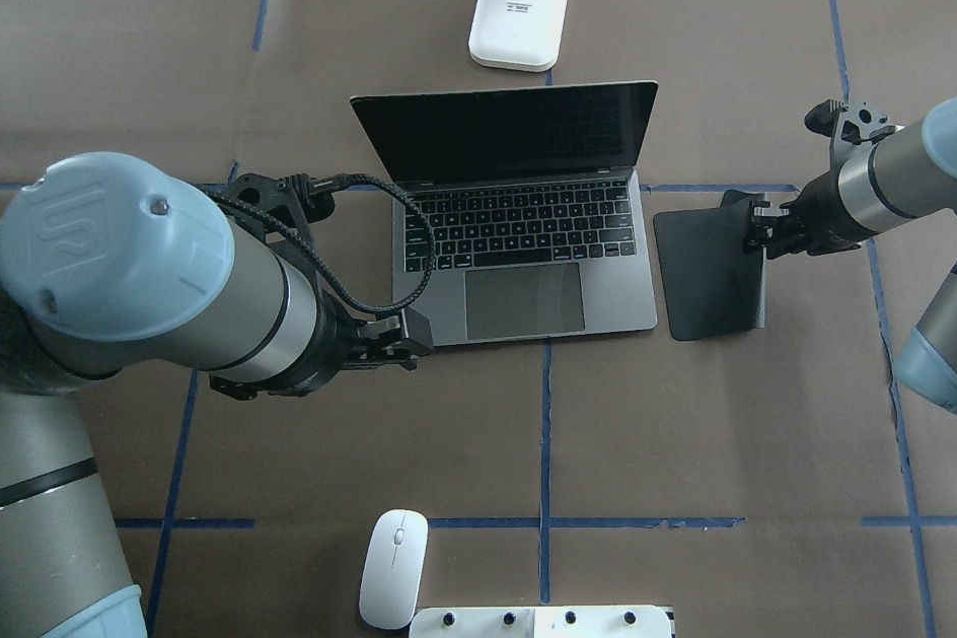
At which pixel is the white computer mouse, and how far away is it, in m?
(396, 551), 0.718 m
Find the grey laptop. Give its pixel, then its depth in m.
(543, 190), 0.889 m
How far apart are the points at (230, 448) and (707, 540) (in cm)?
52.8
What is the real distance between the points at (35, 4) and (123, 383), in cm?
58.5
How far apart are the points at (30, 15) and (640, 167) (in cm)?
87.1
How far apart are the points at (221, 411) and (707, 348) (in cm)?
55.5
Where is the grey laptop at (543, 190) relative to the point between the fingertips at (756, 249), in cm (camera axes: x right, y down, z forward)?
-25.0, -7.6, 6.4
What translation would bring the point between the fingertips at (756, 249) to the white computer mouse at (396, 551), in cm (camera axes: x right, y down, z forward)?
-39.4, 31.0, -10.7
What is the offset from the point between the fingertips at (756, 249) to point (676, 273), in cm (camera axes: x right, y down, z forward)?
-8.8, 2.8, 3.0
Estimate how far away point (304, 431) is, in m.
0.790
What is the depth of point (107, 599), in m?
0.319
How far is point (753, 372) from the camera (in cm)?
81.8
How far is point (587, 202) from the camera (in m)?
0.885
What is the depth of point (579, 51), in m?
0.974
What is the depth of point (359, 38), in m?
0.978
